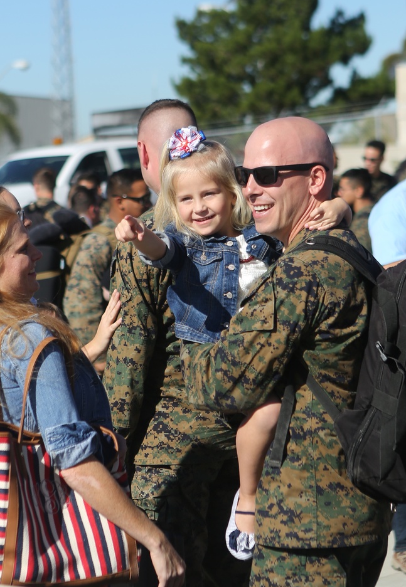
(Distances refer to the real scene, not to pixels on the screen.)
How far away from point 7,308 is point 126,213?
383cm

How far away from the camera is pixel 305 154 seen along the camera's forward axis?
2.90m

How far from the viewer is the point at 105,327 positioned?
363cm

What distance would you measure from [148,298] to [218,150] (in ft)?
1.87

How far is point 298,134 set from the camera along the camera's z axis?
291 centimetres

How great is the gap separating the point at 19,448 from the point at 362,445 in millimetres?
895

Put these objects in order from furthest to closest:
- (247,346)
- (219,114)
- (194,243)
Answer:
(219,114), (194,243), (247,346)

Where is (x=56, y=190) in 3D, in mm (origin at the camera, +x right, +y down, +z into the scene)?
(-2170, -1529, 15312)

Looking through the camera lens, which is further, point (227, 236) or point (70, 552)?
point (227, 236)

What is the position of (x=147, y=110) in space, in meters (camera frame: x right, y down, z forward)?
(-0.23, -0.75, 4.25)

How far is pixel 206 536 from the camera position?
3.63m

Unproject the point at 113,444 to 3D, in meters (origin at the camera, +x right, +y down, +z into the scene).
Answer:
(-0.26, 0.43, 2.92)

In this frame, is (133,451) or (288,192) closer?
(288,192)

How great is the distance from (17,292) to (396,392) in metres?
1.10

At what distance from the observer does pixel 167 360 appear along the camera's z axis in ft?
11.9

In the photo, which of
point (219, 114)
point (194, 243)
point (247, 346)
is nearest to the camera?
point (247, 346)

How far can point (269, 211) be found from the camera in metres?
2.92

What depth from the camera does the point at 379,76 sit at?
136 feet

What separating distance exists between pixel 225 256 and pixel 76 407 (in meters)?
0.95

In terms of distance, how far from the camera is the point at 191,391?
2.86 meters

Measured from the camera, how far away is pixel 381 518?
2.81 metres

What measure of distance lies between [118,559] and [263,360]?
682 mm

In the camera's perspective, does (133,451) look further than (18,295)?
Yes
